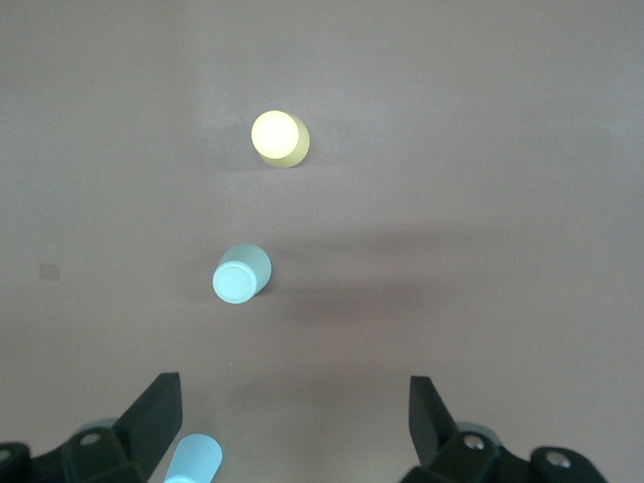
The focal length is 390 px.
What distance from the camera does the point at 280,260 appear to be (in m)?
0.57

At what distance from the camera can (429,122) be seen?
537mm

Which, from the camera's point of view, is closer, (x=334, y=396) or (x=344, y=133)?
(x=344, y=133)

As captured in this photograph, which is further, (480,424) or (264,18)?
(480,424)

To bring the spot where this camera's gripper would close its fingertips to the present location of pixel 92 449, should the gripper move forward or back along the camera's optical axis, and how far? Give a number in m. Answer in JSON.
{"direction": "back", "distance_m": 0.058}

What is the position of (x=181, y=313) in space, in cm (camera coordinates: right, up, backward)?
(-21.6, -10.6, -58.7)

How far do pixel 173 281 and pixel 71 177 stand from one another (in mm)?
206

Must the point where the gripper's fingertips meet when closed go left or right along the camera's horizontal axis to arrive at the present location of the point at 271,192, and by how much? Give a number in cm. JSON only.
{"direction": "left", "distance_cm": 6.5}

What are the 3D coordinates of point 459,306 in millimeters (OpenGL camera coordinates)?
(201, -94, -579)

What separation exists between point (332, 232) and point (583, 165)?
0.37 metres

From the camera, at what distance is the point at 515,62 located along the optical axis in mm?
523

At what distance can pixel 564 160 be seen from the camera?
543 millimetres

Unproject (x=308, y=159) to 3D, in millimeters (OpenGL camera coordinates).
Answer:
(-23, 117, -547)

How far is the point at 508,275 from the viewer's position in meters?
0.57

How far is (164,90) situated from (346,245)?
0.33 m

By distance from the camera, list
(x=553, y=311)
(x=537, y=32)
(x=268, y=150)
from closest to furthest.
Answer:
(x=268, y=150) < (x=537, y=32) < (x=553, y=311)

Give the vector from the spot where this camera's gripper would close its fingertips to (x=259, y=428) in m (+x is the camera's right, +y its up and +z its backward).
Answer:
(-0.093, -0.235, -0.453)

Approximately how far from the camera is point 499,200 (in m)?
0.55

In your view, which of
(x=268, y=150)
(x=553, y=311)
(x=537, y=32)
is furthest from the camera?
(x=553, y=311)

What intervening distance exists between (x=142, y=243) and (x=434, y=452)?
546 millimetres

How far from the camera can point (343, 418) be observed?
61.2cm

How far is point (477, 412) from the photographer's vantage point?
0.61 m

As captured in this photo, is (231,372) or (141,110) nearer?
(141,110)

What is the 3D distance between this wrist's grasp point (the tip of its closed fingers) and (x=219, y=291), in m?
0.35

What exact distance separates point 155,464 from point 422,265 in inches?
19.15

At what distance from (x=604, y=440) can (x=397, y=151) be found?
1.844 feet

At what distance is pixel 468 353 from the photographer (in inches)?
23.29
